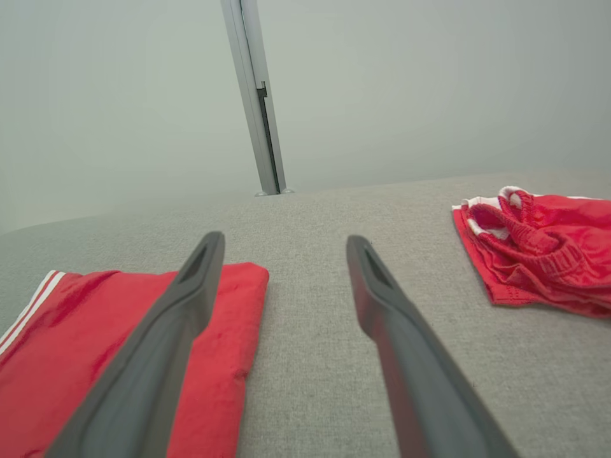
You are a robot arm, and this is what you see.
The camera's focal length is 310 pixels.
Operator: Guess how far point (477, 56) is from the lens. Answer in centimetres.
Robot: Around 61.9 centimetres.
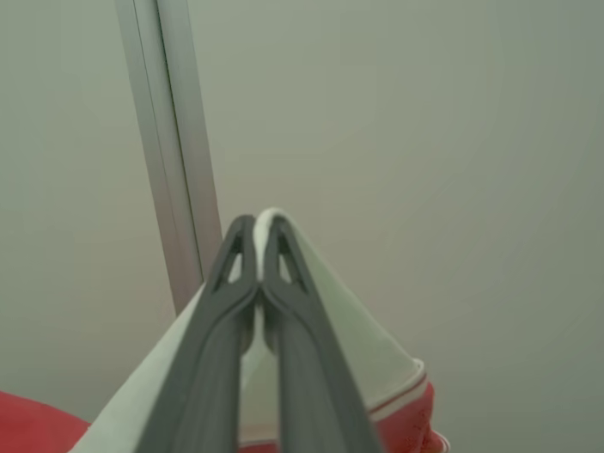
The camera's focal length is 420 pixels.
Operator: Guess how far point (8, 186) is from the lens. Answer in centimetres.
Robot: Around 44.7 centimetres.
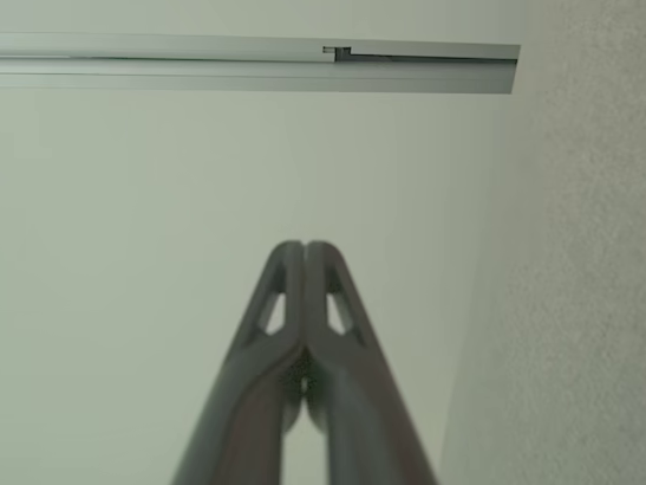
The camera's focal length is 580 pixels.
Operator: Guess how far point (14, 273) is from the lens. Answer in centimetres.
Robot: Around 92.0 centimetres.
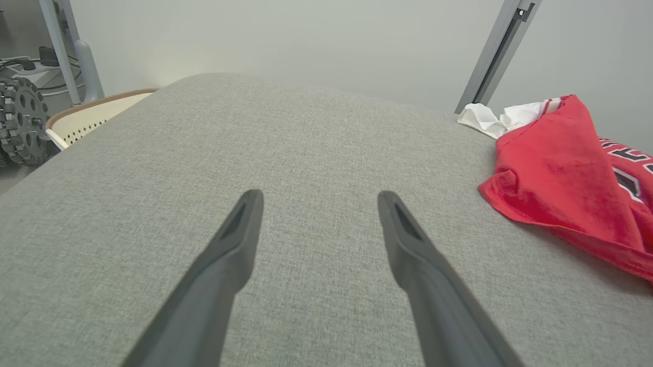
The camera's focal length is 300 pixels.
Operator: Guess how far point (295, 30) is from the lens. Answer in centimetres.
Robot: Around 67.8 centimetres.
